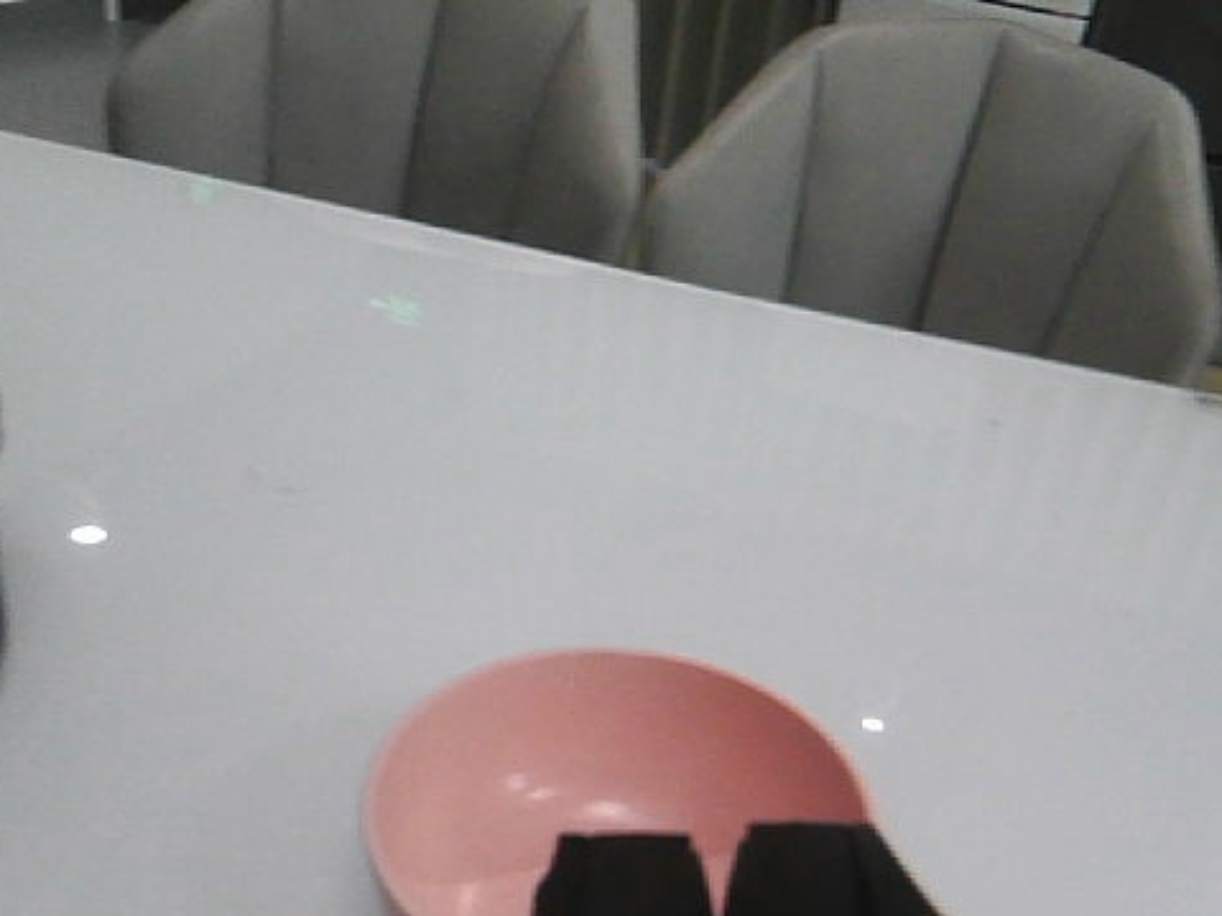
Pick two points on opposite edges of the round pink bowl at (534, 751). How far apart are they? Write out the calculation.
Physical size ≈ 13.2 cm
Opposite edges: (371, 850), (818, 732)
Apparent size = √((818 − 371)² + (850 − 732)²) = 462 px
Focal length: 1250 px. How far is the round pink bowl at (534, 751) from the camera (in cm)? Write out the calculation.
Distance = focal length × physical size / apparent size = 1250 × 13.2 / 462 = 35.7 cm
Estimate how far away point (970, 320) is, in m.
1.11
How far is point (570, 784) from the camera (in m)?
0.39
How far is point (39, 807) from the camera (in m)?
0.38
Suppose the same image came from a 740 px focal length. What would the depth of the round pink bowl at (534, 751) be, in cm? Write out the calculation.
Distance = focal length × physical size / apparent size = 740 × 13.2 / 462 = 21.1 cm
